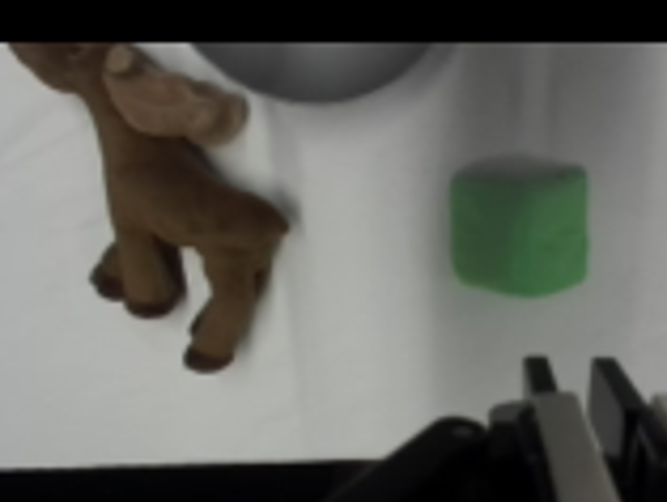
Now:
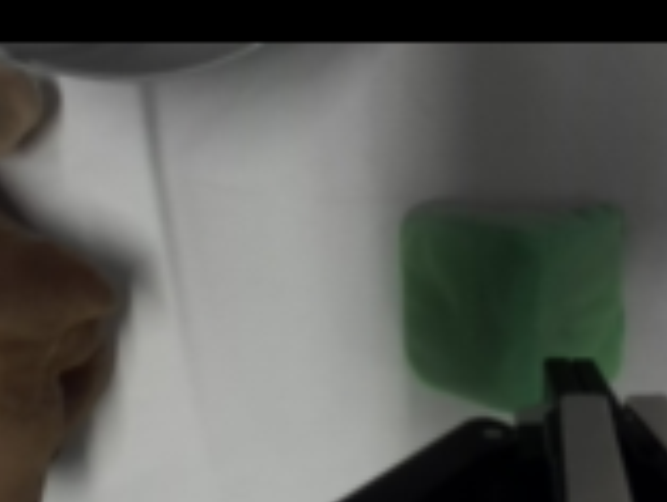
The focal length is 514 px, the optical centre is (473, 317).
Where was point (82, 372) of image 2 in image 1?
[259, 276]
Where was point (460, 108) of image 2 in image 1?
[486, 112]
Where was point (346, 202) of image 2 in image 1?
[416, 170]
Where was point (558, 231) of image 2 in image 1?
[545, 185]
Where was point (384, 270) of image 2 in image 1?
[439, 213]
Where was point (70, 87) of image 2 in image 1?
[255, 101]
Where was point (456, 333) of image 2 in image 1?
[485, 249]
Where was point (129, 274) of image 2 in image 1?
[283, 217]
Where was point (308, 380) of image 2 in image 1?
[390, 285]
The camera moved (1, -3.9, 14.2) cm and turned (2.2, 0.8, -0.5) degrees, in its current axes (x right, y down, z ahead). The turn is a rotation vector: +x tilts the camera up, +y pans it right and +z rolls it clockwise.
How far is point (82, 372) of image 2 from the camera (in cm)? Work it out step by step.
Same point in image 1: (259, 276)
Lens distortion: small
Without the rotation = (259, 276) rotated by (-2.2, -0.8, 0.5) degrees = (251, 294)
Parallax in x = 251 − 82 = 169 px
Pixels from centre = 251 − 473 = -222 px
Depth = (focal length × move right − pixels from centre × move ahead) ÷ parallax = (514 × 1 − (-222) × 14.2) ÷ 169 = (514 − (-3152.4)) ÷ 169 = 3666.4 ÷ 169 = 21.7 cm
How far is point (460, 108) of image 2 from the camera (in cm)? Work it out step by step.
Same point in image 1: (486, 112)
Lens distortion: small
Without the rotation = (486, 112) rotated by (-2.2, -0.8, 0.5) degrees = (480, 135)
Parallax in y = 135 − 108 = 27 px
Pixels from centre = 135 − 317 = -182 px
Depth = (focal length × move down − pixels from centre × move ahead) ÷ parallax = (514 × (-3.9) − (-182) × 14.2) ÷ 27 = (-2004.6 − (-2584.4)) ÷ 27 = 579.8 ÷ 27 = 21.5 cm
